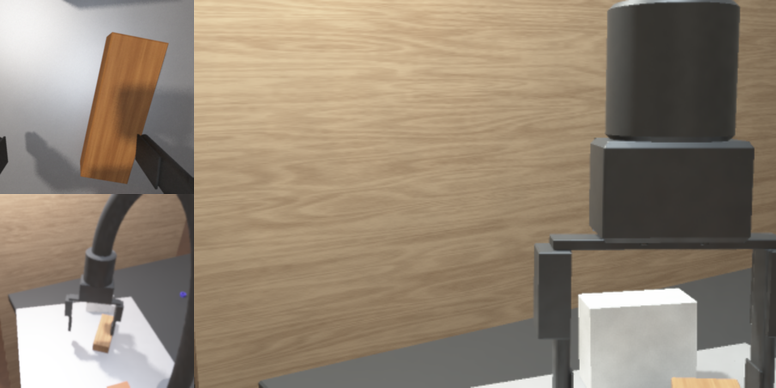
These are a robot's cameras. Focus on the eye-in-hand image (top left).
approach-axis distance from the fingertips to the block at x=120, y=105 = 8 millimeters.
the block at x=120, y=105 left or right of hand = Right.
